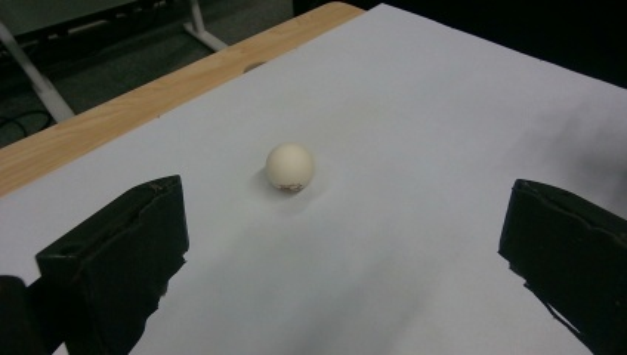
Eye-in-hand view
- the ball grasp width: 39 mm
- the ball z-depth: 251 mm
